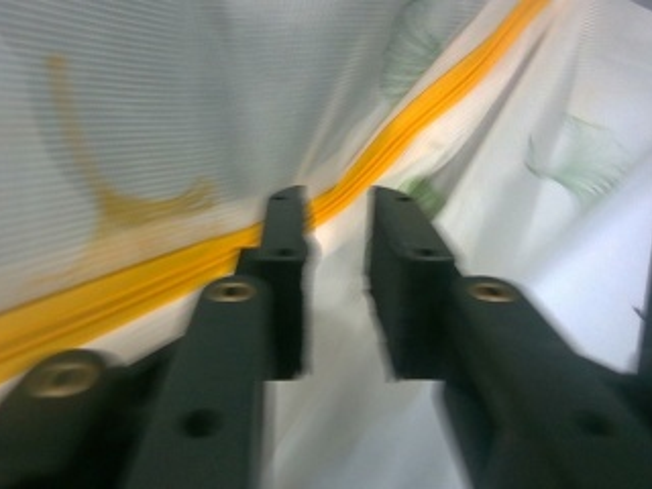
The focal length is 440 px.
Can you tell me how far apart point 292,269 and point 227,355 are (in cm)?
3.0

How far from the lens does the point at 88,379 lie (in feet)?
0.196

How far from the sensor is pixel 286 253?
91mm

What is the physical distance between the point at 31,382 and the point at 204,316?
2.5 centimetres

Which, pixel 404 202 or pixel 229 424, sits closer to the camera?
pixel 229 424

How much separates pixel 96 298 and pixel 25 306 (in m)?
0.019

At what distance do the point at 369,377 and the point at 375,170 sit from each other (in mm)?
86

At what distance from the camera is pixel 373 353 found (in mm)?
160

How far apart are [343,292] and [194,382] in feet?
0.376

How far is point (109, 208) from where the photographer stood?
0.133 meters

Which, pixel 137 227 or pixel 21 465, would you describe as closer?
pixel 21 465

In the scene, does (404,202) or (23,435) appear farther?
(404,202)

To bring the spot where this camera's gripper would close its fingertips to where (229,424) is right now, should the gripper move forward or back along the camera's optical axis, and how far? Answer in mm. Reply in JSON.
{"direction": "back", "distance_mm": 59}

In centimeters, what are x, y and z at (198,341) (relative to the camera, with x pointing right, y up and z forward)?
(-1.9, -1.4, 6.4)

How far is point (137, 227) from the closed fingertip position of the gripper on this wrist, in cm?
7.1

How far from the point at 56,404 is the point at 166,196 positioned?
99 mm

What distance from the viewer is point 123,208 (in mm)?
137

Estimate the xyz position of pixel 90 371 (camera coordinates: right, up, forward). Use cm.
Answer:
(-3.3, -1.8, 6.1)

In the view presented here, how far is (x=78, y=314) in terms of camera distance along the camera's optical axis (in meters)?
0.127

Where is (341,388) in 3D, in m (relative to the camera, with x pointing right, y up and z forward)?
(0.005, -0.050, 0.153)

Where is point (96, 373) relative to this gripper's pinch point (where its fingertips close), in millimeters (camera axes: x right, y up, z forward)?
(-33, -23, -47)

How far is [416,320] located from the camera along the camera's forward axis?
0.275 feet

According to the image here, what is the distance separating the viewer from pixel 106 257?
137 millimetres

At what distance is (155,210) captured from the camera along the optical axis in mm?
145
